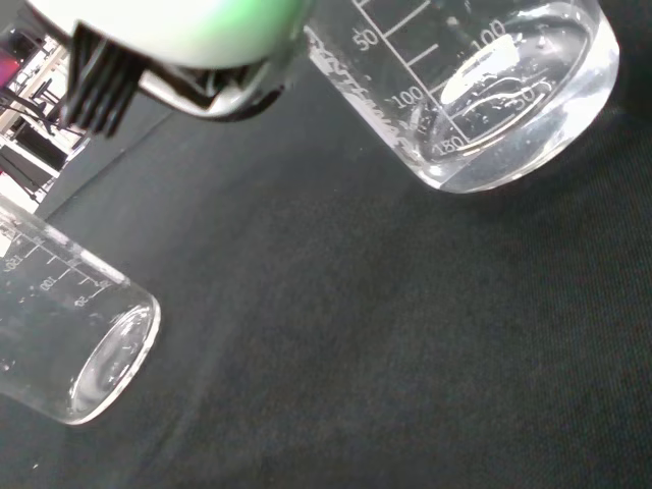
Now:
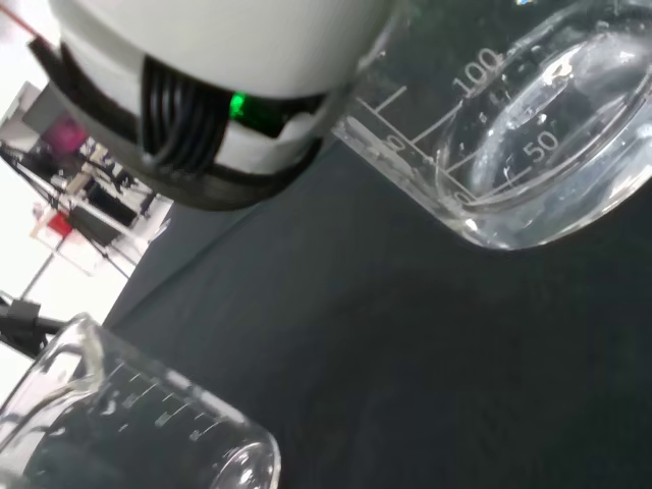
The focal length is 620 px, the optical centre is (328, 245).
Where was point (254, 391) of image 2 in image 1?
[152, 279]
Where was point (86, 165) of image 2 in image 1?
[14, 103]
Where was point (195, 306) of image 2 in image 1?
[106, 215]
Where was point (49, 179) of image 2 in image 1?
out of view
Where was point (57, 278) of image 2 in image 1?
out of view
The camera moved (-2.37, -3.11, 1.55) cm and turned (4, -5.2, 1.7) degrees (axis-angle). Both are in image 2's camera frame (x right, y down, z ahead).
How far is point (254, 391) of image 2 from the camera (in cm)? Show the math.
Match in image 1: (152, 279)
Lens distortion: small
Without the rotation = (152, 279) rotated by (-4, 5.2, -1.7) degrees = (212, 326)
Shift in y = 326 − 391 = -65 px
Pixels from centre = 326 − 245 = 81 px
Depth = (focal length × move down − pixels from centre × move ahead) ÷ shift = (620 × (-3.11) − 81 × 1.55) ÷ (-65) = (-1928.2 − 125.55) ÷ (-65) = -2053.75 ÷ (-65) = 31.6 cm
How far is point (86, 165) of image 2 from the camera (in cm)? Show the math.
Match in image 1: (14, 103)
Lens distortion: small
Without the rotation = (14, 103) rotated by (-4, 5.2, -1.7) degrees = (82, 161)
Shift in x = 82 − 86 = -4 px, too small to triangulate
Depth ≈ 511.5 cm
